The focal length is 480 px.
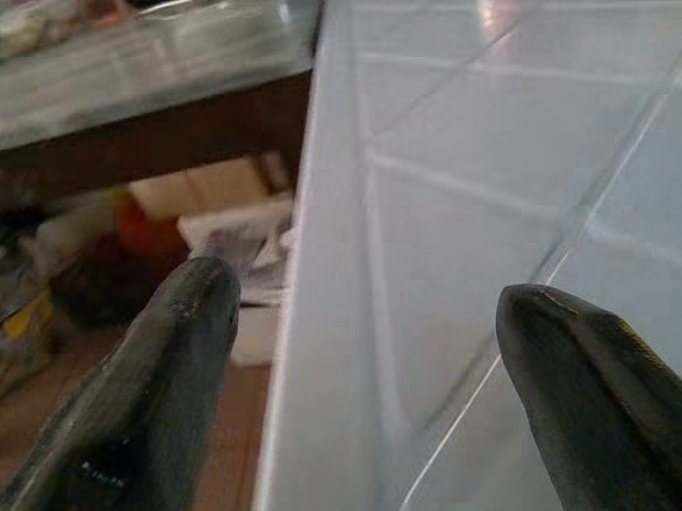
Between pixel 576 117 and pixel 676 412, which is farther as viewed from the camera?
pixel 576 117

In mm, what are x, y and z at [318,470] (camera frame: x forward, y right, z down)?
(109, -5, 50)

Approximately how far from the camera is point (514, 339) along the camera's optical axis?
98 millimetres

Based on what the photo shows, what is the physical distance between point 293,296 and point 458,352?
6.0 cm

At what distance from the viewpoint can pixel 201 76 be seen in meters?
0.428

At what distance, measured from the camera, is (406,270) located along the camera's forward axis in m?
0.156

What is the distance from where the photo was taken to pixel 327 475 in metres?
0.108

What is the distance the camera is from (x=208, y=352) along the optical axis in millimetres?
81

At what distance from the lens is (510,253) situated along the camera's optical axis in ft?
0.493

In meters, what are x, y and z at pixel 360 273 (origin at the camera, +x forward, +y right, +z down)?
(0.160, 0.007, 0.006)

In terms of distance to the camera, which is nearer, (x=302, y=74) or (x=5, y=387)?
(x=302, y=74)

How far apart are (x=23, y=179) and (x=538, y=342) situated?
0.586 metres

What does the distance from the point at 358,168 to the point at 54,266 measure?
1.245m

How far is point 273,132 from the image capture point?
47.4 cm

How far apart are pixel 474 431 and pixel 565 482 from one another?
32 millimetres

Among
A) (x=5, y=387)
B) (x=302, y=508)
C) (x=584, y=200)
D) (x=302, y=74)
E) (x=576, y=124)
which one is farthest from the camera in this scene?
(x=5, y=387)

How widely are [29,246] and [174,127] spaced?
3.130ft

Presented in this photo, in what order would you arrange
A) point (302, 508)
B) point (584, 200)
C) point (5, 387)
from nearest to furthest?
point (302, 508)
point (584, 200)
point (5, 387)

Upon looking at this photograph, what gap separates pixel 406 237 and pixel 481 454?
8.4cm

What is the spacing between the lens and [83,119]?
0.454 metres

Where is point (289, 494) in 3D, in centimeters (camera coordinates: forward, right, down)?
(10.7, -1.2, 5.5)

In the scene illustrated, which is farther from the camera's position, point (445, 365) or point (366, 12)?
point (366, 12)

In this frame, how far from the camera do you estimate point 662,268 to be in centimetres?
13.2
